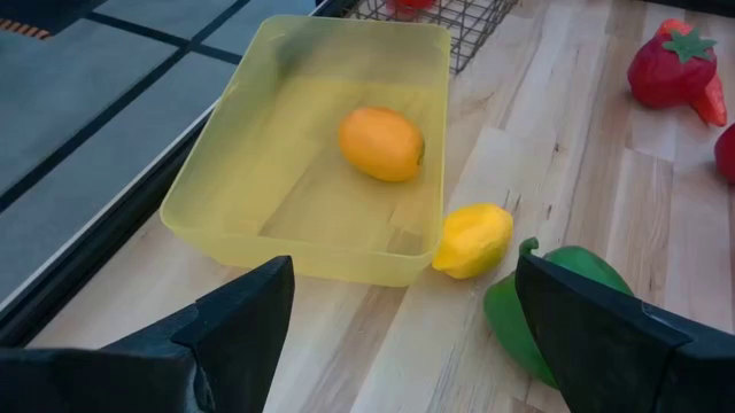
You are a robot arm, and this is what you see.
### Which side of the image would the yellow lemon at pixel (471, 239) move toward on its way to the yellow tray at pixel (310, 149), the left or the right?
left

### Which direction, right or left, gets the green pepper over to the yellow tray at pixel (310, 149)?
left

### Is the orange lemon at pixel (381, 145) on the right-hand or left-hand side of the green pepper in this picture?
left

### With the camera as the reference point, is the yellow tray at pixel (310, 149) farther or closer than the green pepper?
farther

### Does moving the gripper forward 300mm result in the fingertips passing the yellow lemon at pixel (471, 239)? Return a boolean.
true

